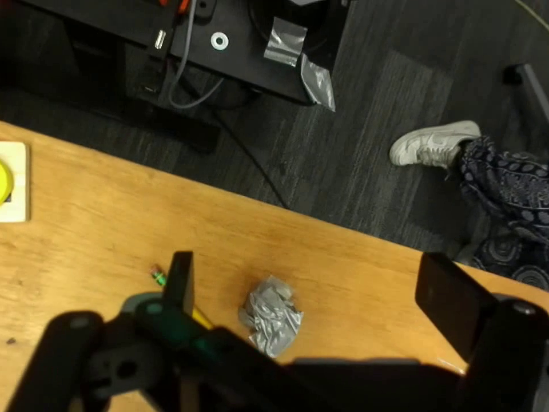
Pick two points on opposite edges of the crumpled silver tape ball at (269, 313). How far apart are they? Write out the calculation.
Actual size ≈ 4.7 cm
Endpoints: (249, 293), (294, 338)
Apparent size = √((294 − 249)² + (338 − 293)²) = 64 px
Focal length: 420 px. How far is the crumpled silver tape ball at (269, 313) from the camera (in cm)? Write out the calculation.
Depth = focal length × actual size ÷ apparent size = 420 × 4.7 ÷ 64 = 30.8 cm
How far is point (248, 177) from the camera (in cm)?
127.0
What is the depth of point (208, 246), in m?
0.32
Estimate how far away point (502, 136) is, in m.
1.47
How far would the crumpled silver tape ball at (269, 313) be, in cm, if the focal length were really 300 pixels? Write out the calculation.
Depth = focal length × actual size ÷ apparent size = 300 × 4.7 ÷ 64 = 22.0 cm
